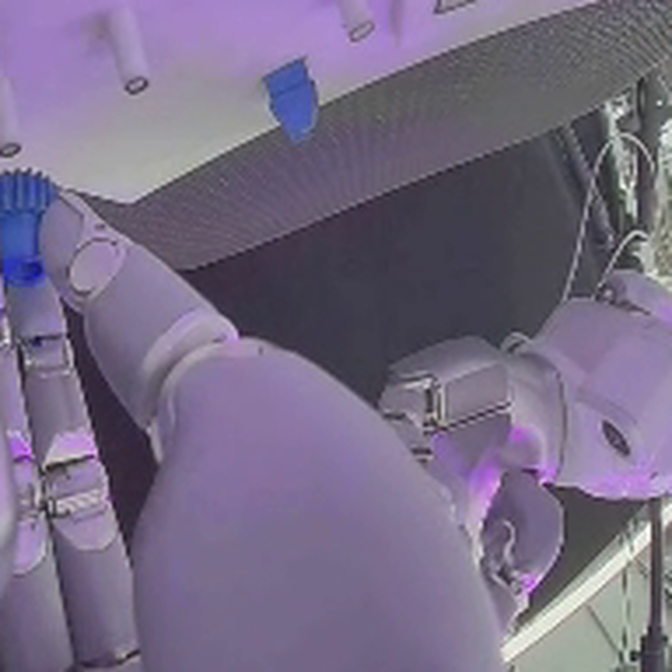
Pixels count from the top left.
| estimated depth of point column 117, row 54 | 0.116 m. |
| distant one of point column 519, row 92, point column 288, row 110 | Point column 519, row 92. |
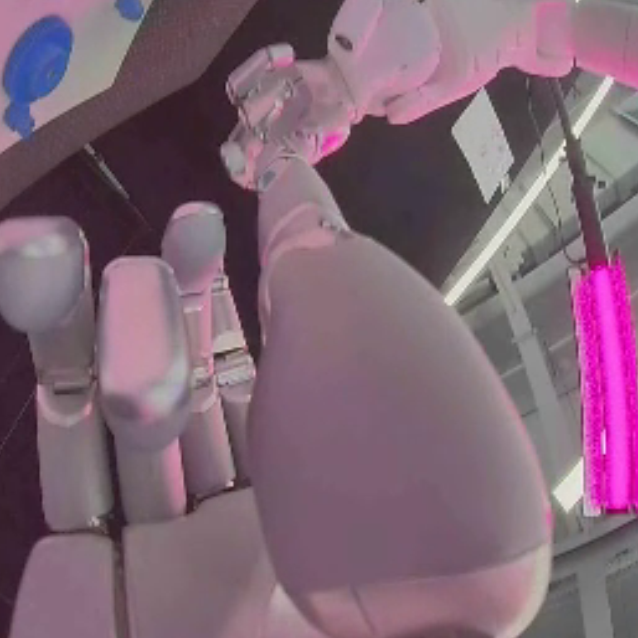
| estimated depth of the gear at column 35, row 63 | 0.150 m. |
| distant one of point column 482, row 140, point column 31, row 13 | Point column 482, row 140. |
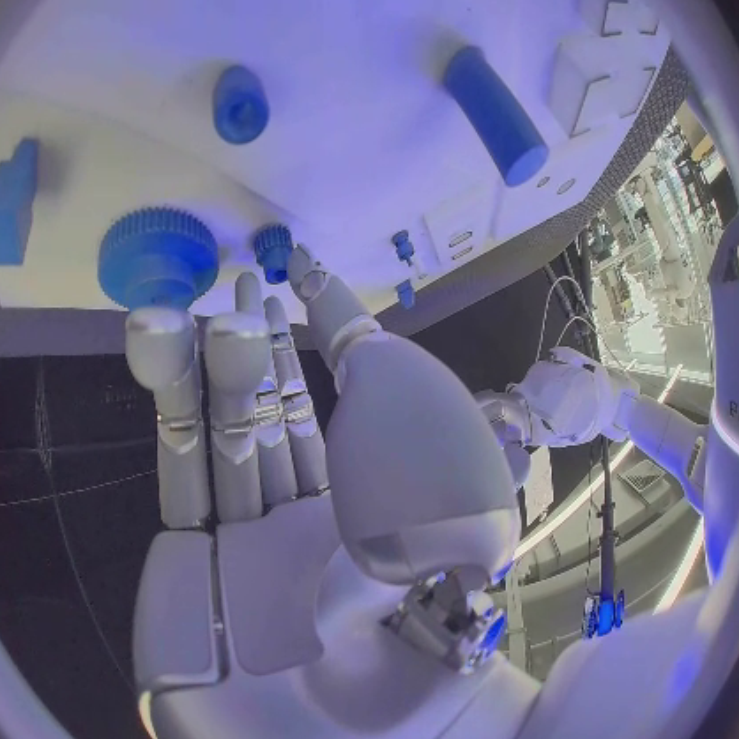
| estimated depth of the blue gear at column 154, row 251 | 0.064 m. |
| distant one of point column 292, row 131, point column 517, row 292 | Point column 517, row 292. |
